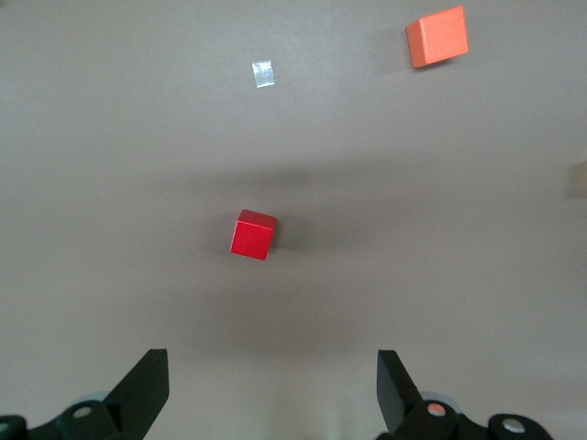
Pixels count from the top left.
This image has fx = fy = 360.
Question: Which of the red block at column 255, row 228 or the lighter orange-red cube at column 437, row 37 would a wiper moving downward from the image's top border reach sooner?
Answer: The lighter orange-red cube

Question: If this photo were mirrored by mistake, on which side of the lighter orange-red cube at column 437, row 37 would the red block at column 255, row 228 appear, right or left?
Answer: Right

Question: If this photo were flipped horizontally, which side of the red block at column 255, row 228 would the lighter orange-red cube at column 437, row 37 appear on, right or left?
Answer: Left

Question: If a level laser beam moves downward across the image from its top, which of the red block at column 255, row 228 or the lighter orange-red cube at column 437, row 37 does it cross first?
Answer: The lighter orange-red cube

